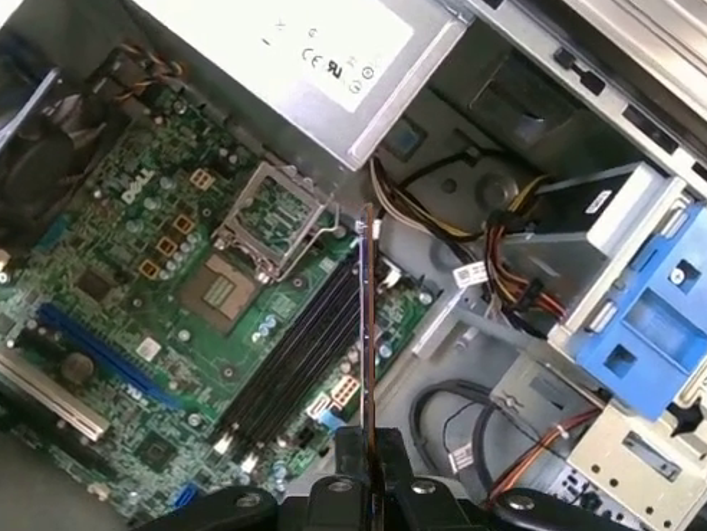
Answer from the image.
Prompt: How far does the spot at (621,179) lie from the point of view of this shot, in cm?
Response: ~24.8cm

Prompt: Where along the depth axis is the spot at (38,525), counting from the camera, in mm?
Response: ~315mm

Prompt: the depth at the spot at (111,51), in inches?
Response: ~11.6in

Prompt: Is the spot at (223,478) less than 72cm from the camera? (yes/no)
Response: yes

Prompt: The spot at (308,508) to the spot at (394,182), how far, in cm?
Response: ~28.5cm

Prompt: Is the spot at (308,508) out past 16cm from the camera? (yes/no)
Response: no

